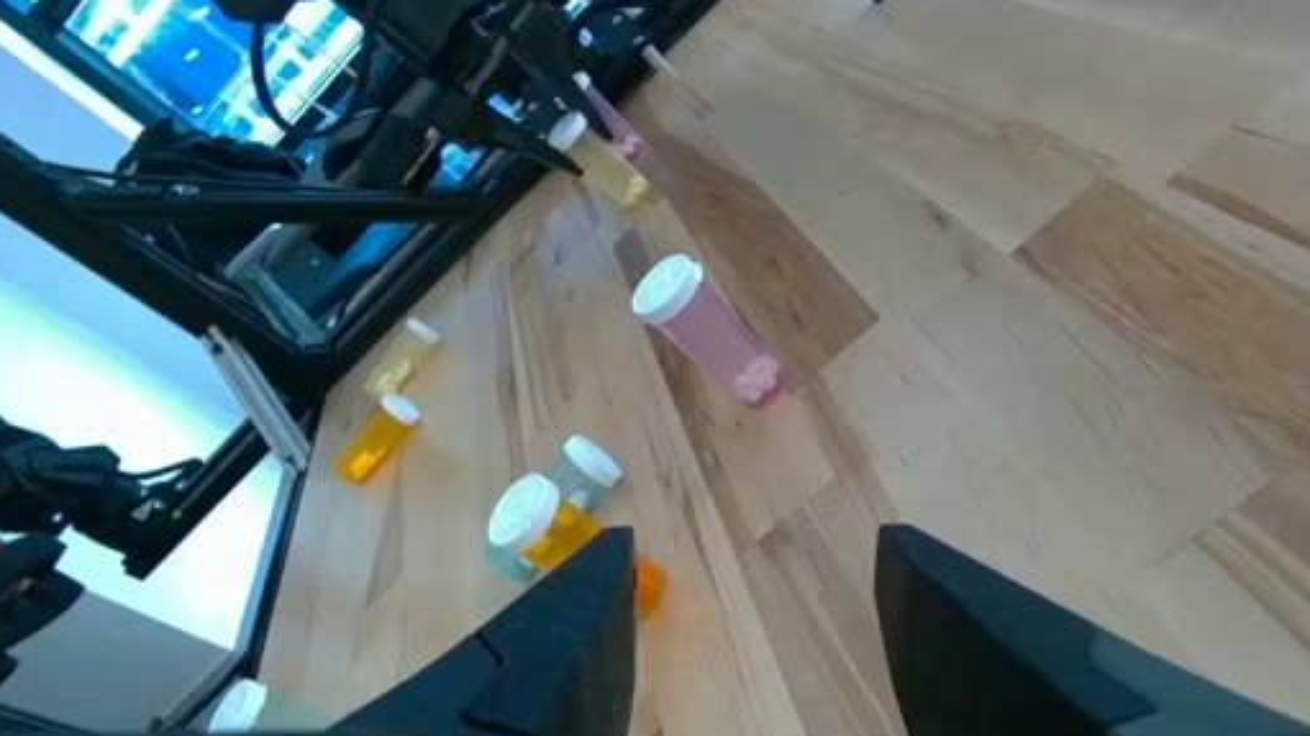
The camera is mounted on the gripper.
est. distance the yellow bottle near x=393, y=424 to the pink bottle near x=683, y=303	331 mm
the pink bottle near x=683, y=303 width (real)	23 mm
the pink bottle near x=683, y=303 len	67 mm
